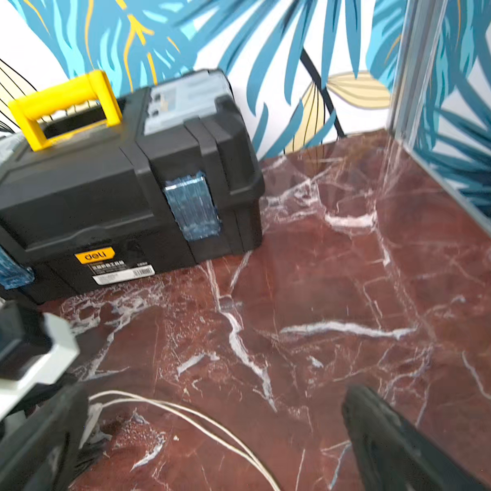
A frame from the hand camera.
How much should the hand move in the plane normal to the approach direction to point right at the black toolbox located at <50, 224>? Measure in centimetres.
The gripper should go 19.4 centimetres to the left and 3.9 centimetres down.
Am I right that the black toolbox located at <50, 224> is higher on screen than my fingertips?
Yes.
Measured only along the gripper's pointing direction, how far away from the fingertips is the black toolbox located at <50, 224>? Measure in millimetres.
Still 232 millimetres.
